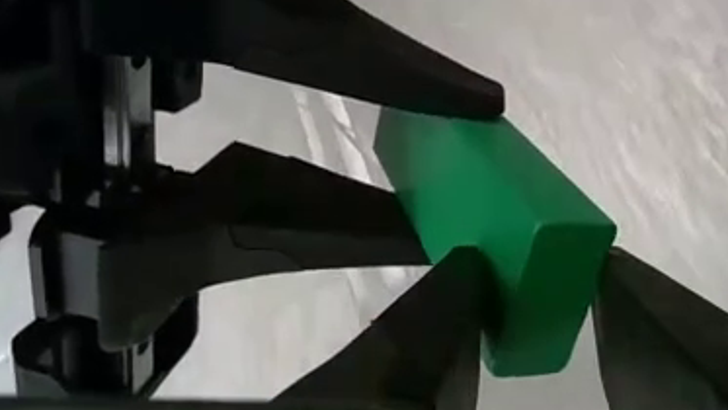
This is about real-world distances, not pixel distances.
Compute the norm of the vector from point (131, 41) to point (326, 241).
=> ~0.050 m
What's the z-distance of point (553, 233) from the camera?
=> ~0.085 m
Distance from camera to point (282, 192): does it exceed 0.3 m? Write 1 for yes and 0 for no.
=> 0
what's the real distance point (149, 161) to point (196, 266)
=> ~0.029 m
Give me the depth of point (641, 178).
=> ~0.242 m
